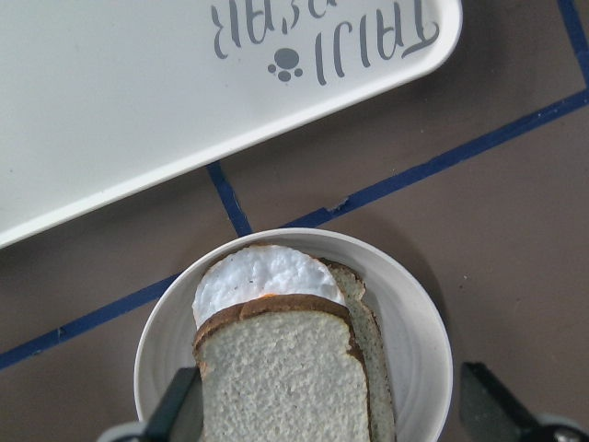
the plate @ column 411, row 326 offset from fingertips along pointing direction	4.5 inches
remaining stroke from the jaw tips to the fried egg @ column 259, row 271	3.9 inches
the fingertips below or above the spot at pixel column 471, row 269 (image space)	Below
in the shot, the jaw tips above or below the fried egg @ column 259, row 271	Below
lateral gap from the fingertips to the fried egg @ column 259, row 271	1.4 inches to the left
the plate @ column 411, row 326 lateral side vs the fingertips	Right
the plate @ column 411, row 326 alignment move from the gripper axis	2.5 inches to the right, then 0.8 inches down
